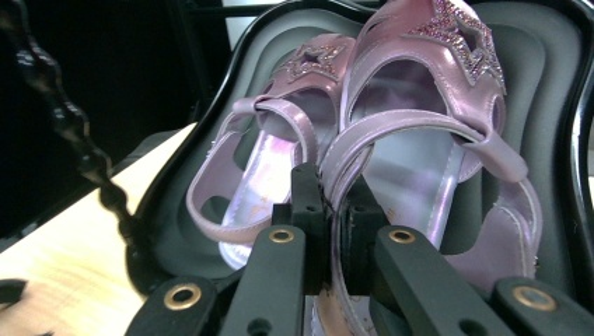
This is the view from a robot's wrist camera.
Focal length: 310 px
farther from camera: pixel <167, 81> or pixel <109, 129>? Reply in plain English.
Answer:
Pixel <167, 81> is farther.
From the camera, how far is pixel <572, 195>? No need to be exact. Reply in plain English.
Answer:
Looks like 15 cm.
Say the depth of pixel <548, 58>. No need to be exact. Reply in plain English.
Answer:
I'd estimate 20 cm.
